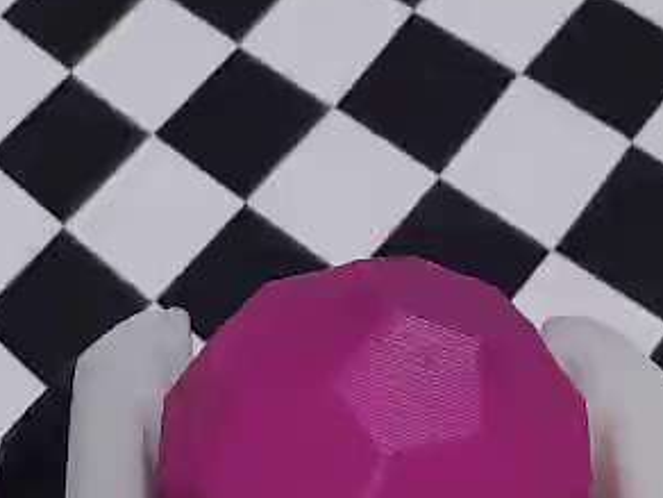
Q: Distance of point (355,73) from the lens? In inches, please. Reply in plain English.
A: Looking through the camera, point (355,73) is about 7.5 in away.
Q: Can you tell me which is farther away, point (393,412) or point (212,324)? Reply in plain English.
A: Given point (393,412) and point (212,324), the farther one from the lens is point (212,324).
Q: How far from the camera would you say point (219,189) is? In inches, please. Reply in plain English.
A: The distance between the lens and point (219,189) is 7.3 in.
Q: Is point (409,164) out past 10 in from the camera? Yes or no?
A: no
Q: From the camera, how far is point (382,242)? In inches, please. Reply in plain English.
A: The image puts point (382,242) at a depth of 7.0 in.
